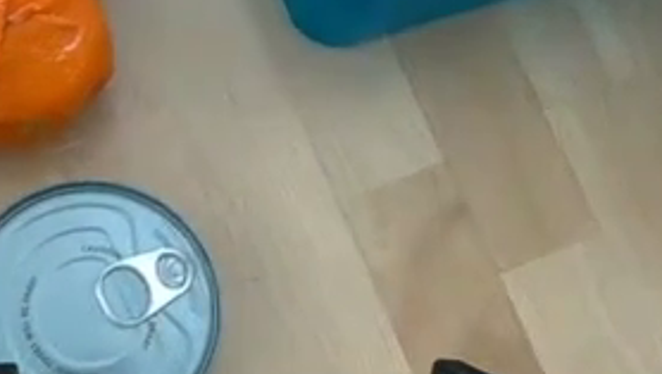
Estimate depth: the small silver can near (x=89, y=310). [centimetres] Number only.
=> 23.8
Estimate depth: the point at (x=44, y=153). [centimetres] Number only.
=> 27.8
Estimate depth: the point at (x=48, y=244). [centimetres] Number only.
=> 24.0
Estimate depth: the point at (x=346, y=75). [centimetres] Number only.
=> 32.1
